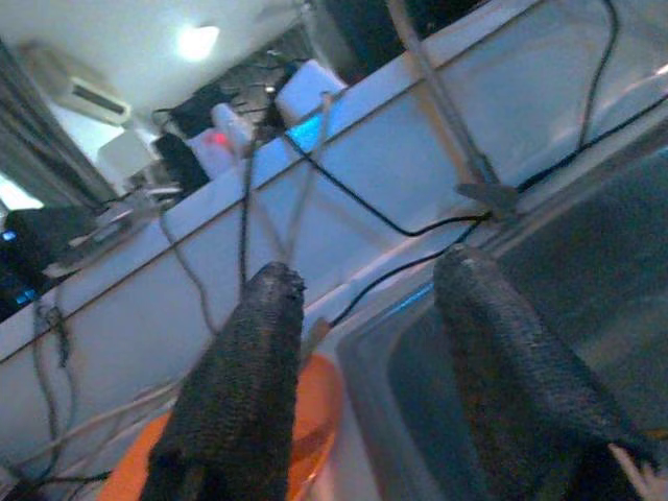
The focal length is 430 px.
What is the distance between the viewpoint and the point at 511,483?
62 millimetres

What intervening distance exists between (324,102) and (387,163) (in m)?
0.12

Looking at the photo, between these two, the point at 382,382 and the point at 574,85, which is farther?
the point at 574,85

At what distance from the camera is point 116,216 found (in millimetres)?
462

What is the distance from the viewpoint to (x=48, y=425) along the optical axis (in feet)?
1.76

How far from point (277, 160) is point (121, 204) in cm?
20.4

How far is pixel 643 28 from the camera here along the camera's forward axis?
0.55 metres

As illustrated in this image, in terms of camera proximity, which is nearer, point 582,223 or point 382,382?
point 382,382

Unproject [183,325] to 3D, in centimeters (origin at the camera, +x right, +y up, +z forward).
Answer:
(-19.4, -9.3, 52.7)

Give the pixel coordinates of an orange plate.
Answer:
(313, 403)

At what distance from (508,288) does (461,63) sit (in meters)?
0.53

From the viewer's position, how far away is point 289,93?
479mm

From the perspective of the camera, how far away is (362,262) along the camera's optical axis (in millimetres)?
560

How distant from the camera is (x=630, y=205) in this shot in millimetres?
478

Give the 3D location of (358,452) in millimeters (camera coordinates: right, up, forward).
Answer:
(16, -152, 316)

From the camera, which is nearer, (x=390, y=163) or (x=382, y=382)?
(x=382, y=382)

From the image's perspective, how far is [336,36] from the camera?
61.3 centimetres

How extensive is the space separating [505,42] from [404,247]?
294 mm
